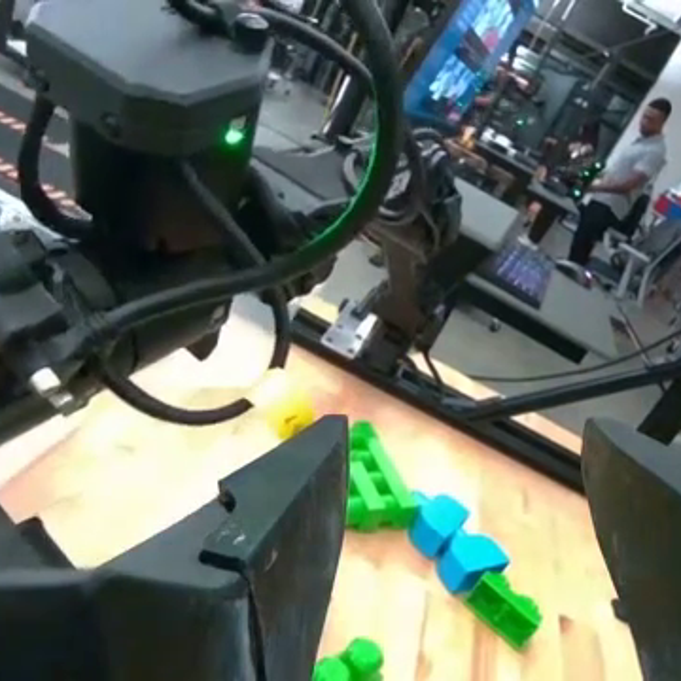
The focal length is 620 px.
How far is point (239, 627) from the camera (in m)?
0.059
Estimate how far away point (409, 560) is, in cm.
57.9
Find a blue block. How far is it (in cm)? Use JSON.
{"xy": [443, 513], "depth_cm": 61.4}
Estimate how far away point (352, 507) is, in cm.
57.5
